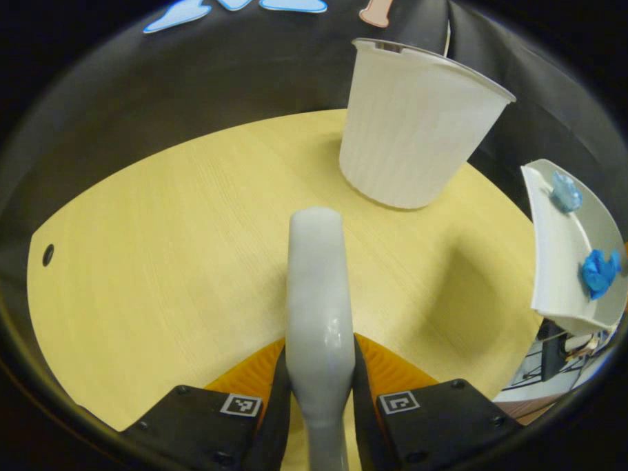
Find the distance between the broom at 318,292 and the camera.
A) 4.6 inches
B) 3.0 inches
A)
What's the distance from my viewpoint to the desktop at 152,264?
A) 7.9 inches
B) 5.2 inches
A)
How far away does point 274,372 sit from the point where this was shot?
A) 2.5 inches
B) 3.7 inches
B)
